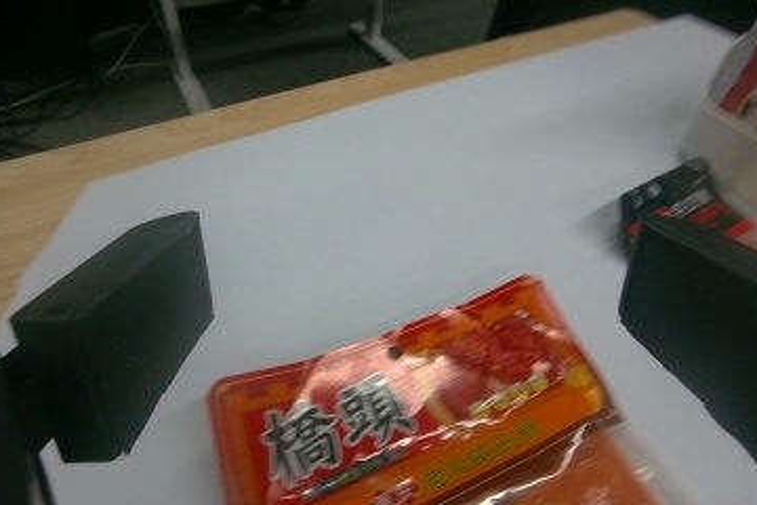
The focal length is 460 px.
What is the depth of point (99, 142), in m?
0.362
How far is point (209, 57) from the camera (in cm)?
173.1
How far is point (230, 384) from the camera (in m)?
0.198
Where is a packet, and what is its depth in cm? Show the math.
Position in the image: (453, 411)
Edge pixels: (211, 392), (604, 389)
Size in the image = √((604 - 211)² + (392 - 389)²) = 393 px
True size ≈ 18.6 cm
Distance from the camera = focal length × true size / size in the image = 460 × 18.6 / 393 = 21.8 cm
